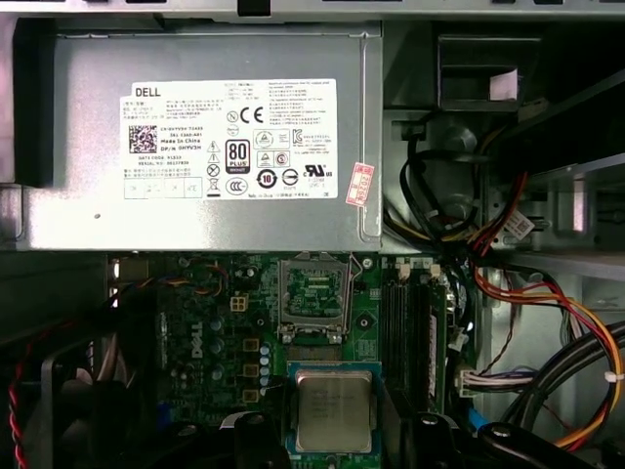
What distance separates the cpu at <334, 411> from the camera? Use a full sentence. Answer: The camera is separated from the cpu at <334, 411> by 0.149 metres.
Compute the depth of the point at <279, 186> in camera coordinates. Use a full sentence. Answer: The range from the camera to the point at <279, 186> is 0.137 metres.
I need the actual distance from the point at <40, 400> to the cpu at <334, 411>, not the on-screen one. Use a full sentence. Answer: The estimated distance from the cpu at <334, 411> to the point at <40, 400> is 0.108 metres.
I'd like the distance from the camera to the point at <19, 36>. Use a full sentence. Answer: As far as I can tell, the point at <19, 36> is 0.128 metres from the camera.
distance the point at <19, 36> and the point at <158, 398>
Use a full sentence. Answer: In the real scene, the point at <19, 36> and the point at <158, 398> are separated by 0.238 metres, point to point.
